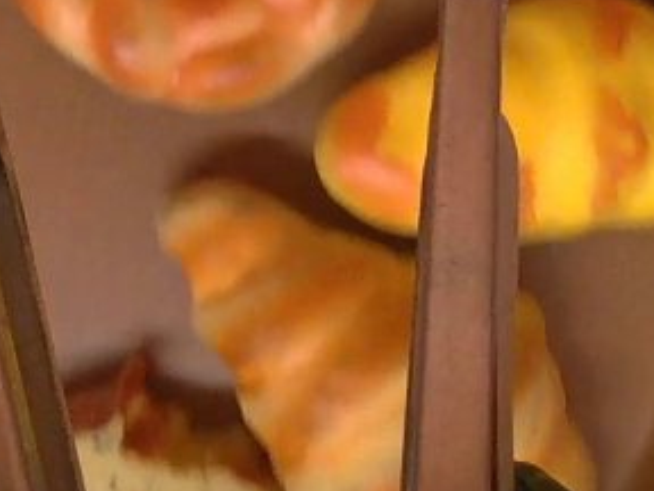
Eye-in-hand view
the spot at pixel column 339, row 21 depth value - 8.8 inches
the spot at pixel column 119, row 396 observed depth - 9.6 inches
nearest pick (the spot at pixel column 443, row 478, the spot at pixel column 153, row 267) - the spot at pixel column 443, row 478
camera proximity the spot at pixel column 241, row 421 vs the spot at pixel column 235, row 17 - the spot at pixel column 235, row 17
